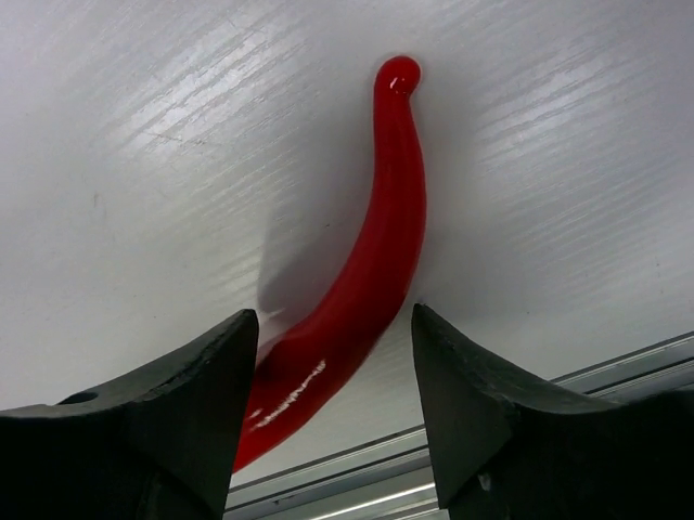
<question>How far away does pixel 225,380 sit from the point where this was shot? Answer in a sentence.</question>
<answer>It's 10.9 cm away.</answer>
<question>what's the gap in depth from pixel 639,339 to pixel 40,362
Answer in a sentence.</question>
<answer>Pixel 40,362 is farther by 3.1 cm.</answer>
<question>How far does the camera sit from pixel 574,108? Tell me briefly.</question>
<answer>About 11.3 cm from the camera.</answer>
